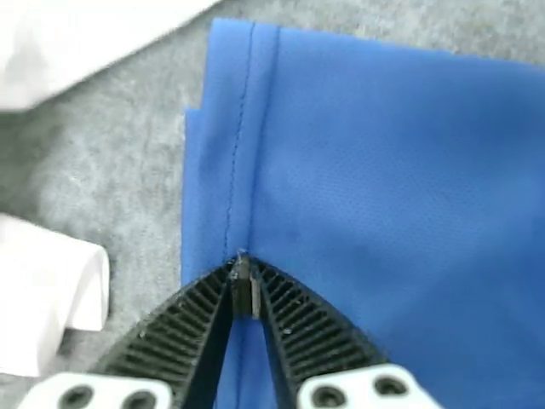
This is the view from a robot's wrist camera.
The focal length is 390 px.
**What's the camera depth reading for the spot at column 47, row 377, in cm?**
13.0

**Estimate the camera's range to the spot at column 79, row 341. (Unit: cm)**
13.0

**Distance between the spot at column 47, row 377 and the spot at column 502, row 276 please
(Unit: cm)**
15.5

**Tell me how far into the scene the spot at column 504, row 222 sits, measured from the camera. (Unit: cm)**
12.6

**Find the depth of the spot at column 502, row 276. (Unit: cm)**
12.8

**What's the distance from my viewpoint to the spot at column 531, row 224, in cm?**
12.6

